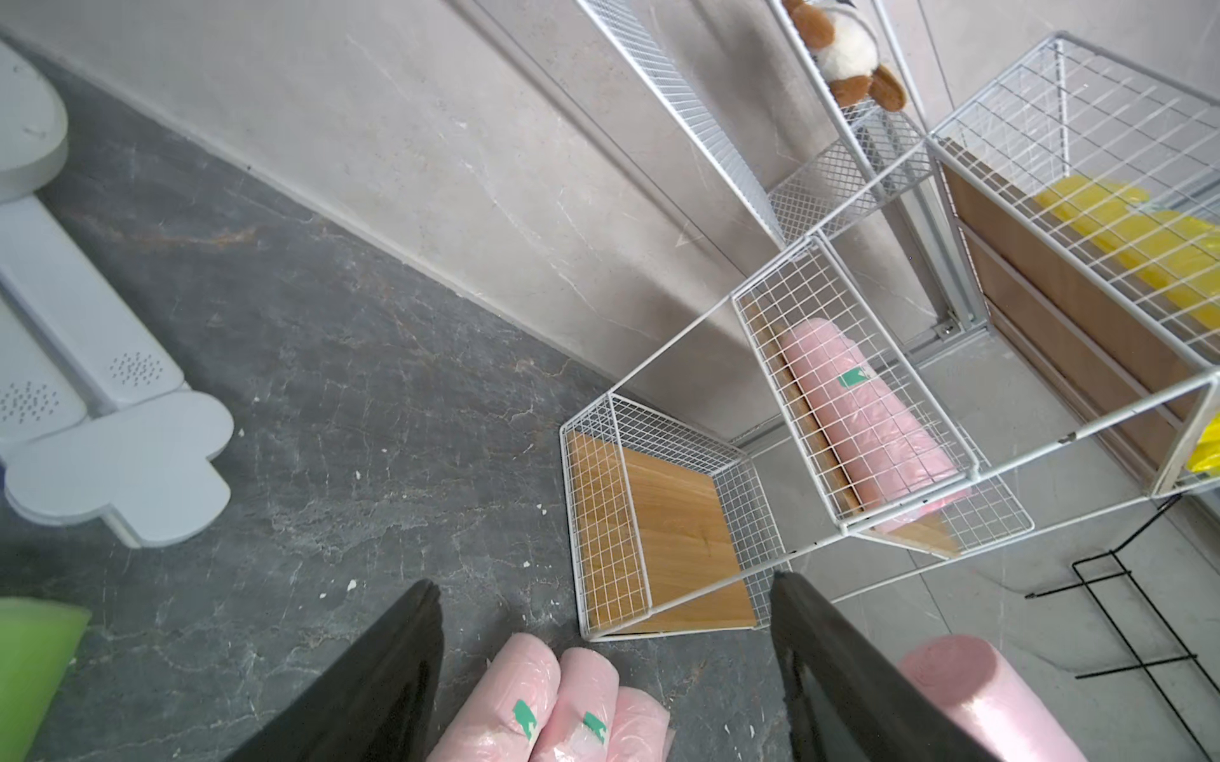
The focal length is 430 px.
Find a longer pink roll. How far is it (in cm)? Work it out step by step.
Location: (887, 451)
Opposite edges: (817, 318), (911, 491)
Span in pixels = √((911 - 817)² + (491 - 318)²) = 197 px
Real span ≈ 12.8 cm
Distance = focal length × real span / span in pixels = 430 × 12.8 / 197 = 27.9 cm
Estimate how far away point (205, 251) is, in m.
0.308
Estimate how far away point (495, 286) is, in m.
0.515
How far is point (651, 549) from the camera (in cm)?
47.1
